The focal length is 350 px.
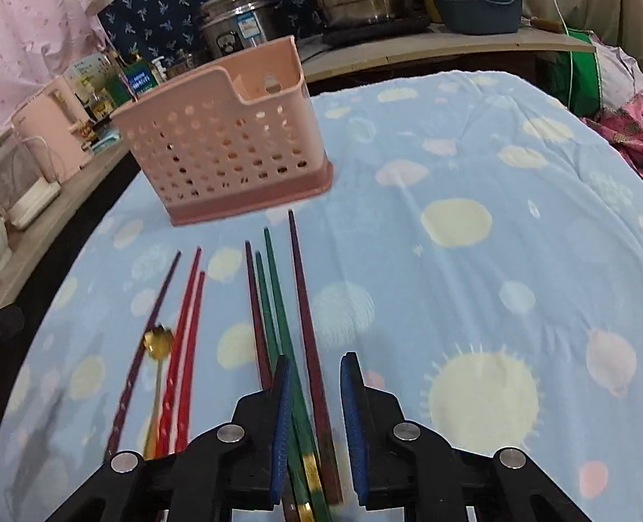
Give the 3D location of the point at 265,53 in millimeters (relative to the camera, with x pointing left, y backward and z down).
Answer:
(51, -284, -197)

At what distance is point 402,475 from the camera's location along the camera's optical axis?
65mm

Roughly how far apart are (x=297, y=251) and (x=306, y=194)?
0.08 metres

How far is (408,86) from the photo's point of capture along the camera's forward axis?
49.3 cm

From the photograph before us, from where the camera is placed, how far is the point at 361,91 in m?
0.52

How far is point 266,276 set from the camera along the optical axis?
0.872ft

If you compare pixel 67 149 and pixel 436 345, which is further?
pixel 67 149

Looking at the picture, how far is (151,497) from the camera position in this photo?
0.188 ft

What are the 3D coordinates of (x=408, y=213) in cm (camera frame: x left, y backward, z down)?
(-6.8, -26.5, -3.7)

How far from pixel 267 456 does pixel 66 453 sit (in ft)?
0.82

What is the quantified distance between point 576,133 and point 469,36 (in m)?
0.50

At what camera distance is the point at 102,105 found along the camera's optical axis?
2.911 ft

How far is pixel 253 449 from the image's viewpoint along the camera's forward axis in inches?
2.85

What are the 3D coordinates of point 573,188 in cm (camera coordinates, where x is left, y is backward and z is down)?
(-21.3, -23.4, -6.4)

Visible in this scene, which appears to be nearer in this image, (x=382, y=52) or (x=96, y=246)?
(x=96, y=246)

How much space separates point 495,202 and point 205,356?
24.6 centimetres

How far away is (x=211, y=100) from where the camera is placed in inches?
10.25

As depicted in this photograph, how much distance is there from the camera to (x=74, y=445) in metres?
0.20

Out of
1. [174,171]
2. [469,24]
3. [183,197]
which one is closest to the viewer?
[174,171]

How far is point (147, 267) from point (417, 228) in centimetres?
26.1

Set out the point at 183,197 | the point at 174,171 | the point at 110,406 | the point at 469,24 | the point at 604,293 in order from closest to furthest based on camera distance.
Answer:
the point at 604,293
the point at 110,406
the point at 174,171
the point at 183,197
the point at 469,24

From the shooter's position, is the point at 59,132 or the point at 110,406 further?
the point at 59,132

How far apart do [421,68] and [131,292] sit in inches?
27.36
